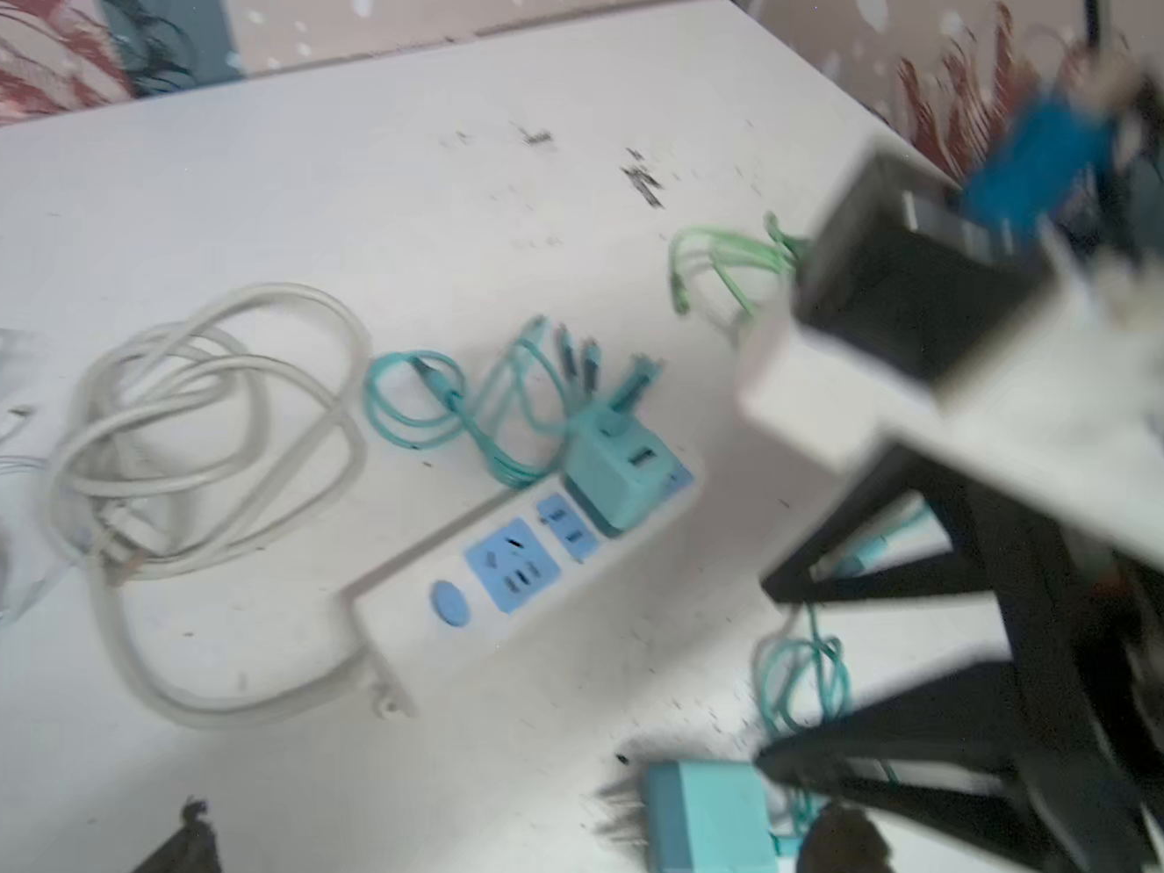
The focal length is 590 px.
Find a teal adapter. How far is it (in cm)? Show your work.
Pixel: (704, 799)
Edge pixels: (647, 826), (769, 818)
Span in the image = sqrt((769 - 647)**2 + (826 - 818)**2) = 122 px
Physical span ~ 4.7 cm
Distance from the camera = focal length * physical span / span in the image = 590 * 4.7 / 122 = 22.7 cm
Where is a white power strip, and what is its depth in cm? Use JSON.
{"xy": [528, 566], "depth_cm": 27.1}
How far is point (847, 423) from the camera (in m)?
0.115
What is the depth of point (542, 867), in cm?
24.1
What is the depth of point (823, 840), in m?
0.088
